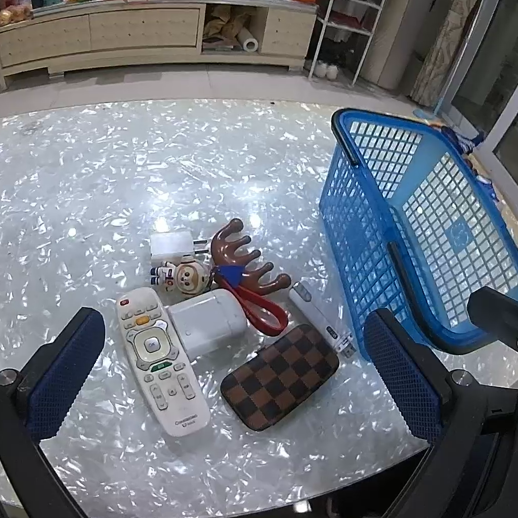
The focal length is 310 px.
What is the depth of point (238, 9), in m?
1.54
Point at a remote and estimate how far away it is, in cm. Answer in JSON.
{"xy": [161, 358], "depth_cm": 24.9}
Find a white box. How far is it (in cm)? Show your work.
Position in the image: (206, 326)
Opposite edges: (197, 296), (220, 344)
Size in the image = sqrt((220 - 197)**2 + (344 - 296)**2) = 53 px
Actual size ~ 5.0 cm
Depth = focal length * actual size / size in the image = 310 * 5.0 / 53 = 29.2 cm
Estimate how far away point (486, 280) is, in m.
0.28
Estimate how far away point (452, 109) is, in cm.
172.8
